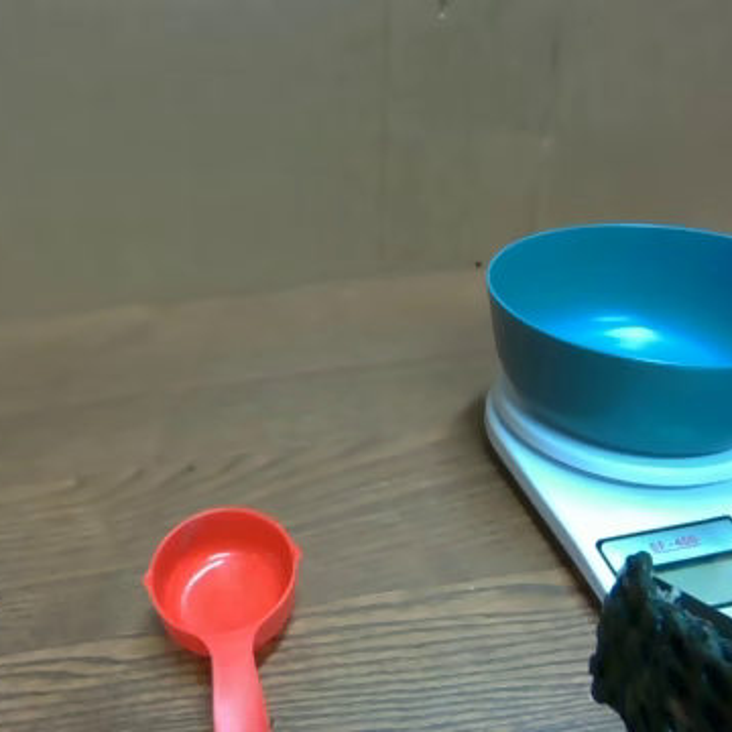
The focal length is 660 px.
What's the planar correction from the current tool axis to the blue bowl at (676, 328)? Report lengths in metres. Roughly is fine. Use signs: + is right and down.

[0.23, 0.08]

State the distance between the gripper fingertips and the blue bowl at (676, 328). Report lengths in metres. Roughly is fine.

0.39

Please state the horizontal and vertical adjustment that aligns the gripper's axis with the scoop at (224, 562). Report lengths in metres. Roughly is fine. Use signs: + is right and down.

[-0.03, 0.15]

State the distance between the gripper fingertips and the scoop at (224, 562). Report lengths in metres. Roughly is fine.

0.23

